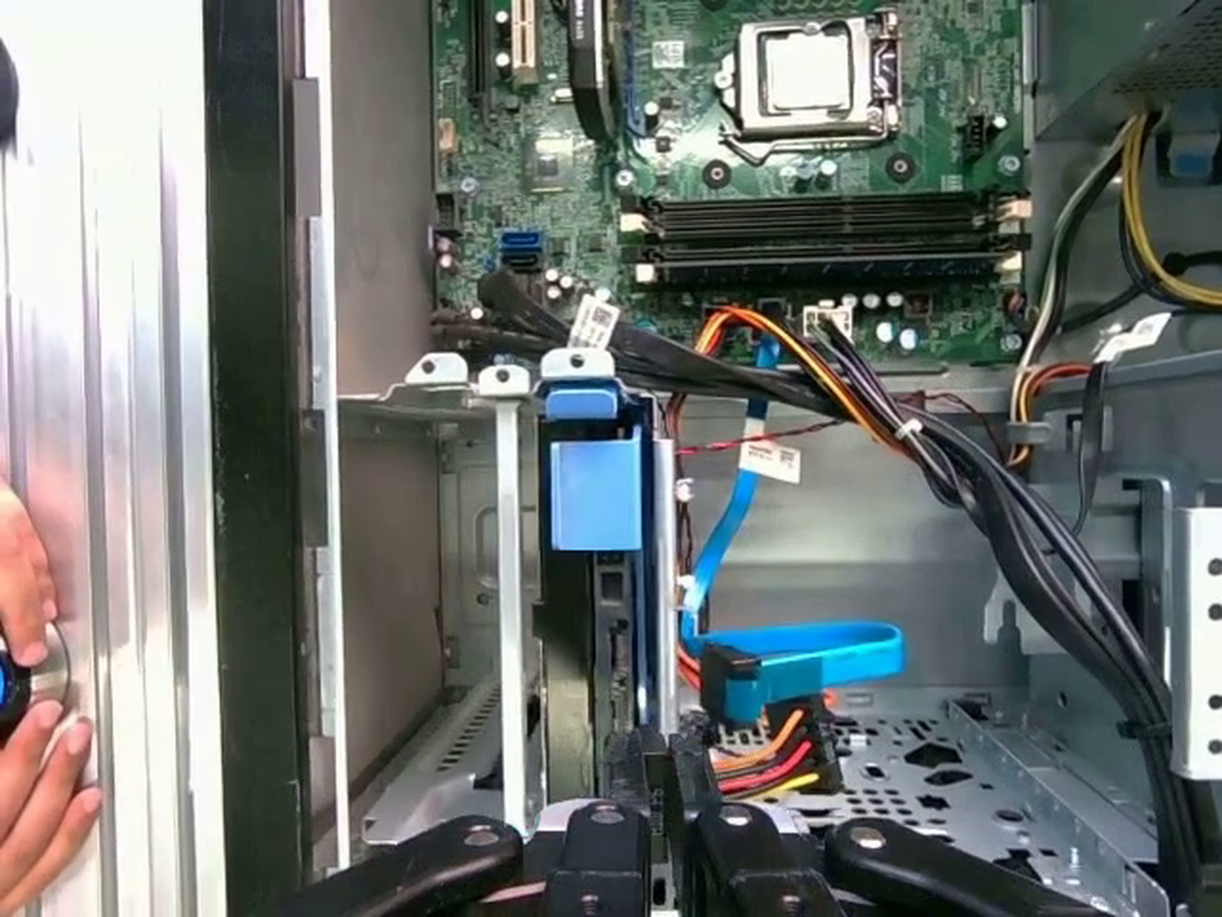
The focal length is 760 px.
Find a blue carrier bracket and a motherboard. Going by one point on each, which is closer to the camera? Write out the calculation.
Blue carrier bracket: pixel (753, 669), depth ~ 17.7 cm
Motherboard: pixel (808, 161), depth ~ 31.0 cm
Depths: 17.7 < 31.0
Closer to the camera: blue carrier bracket
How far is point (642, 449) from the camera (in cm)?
19.1
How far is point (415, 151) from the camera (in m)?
0.304
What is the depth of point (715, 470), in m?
0.324
